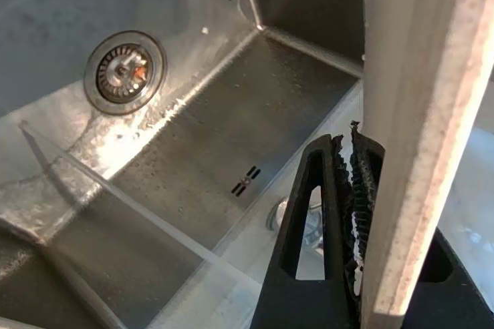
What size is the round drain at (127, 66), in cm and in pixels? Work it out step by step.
Actual size ~ 11.5 cm
Edge pixels: (99, 109), (148, 36)
Size in pixels = sqrt((148 - 99)**2 + (109 - 36)**2) = 88 px
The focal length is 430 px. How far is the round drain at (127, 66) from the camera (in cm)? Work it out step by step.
Depth = focal length * actual size / size in pixels = 430 * 11.5 / 88 = 56.2 cm
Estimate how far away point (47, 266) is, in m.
0.545
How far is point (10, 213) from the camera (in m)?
0.512
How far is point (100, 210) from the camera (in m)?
0.593
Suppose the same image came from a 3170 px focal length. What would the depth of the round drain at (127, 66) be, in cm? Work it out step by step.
Depth = focal length * actual size / size in pixels = 3170 * 11.5 / 88 = 414.3 cm
